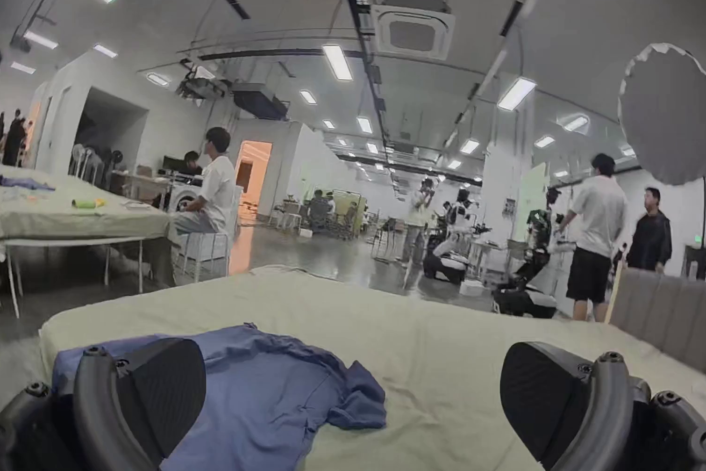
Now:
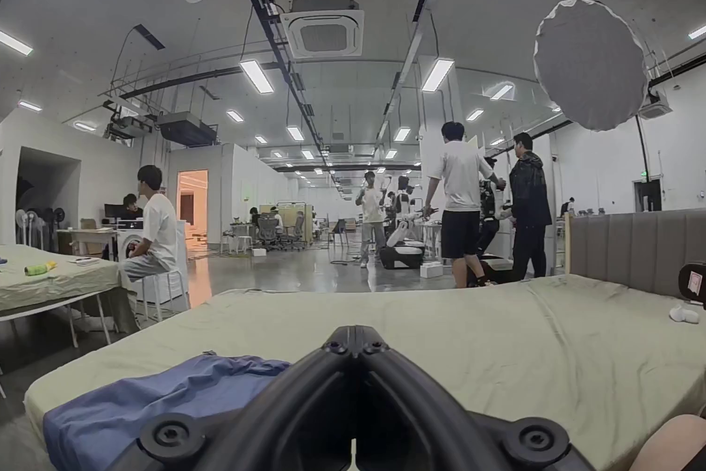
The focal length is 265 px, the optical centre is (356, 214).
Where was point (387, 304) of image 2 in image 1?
[431, 314]
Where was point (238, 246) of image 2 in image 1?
[286, 223]
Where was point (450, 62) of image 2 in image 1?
[532, 84]
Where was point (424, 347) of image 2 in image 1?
[463, 367]
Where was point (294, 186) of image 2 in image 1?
[352, 176]
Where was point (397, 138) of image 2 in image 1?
[463, 150]
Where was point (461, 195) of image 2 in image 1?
[518, 220]
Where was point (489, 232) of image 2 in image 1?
[538, 264]
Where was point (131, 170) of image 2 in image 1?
[197, 128]
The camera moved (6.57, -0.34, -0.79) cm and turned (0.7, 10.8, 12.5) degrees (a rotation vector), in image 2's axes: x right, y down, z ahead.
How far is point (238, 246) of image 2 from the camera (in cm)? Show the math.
Same point in image 1: (286, 223)
Lens distortion: too large to triangulate
Estimated depth ≈ 643.4 cm
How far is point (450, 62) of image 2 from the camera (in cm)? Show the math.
Same point in image 1: (532, 84)
Lens distortion: too large to triangulate
Estimated depth ≈ 385.8 cm
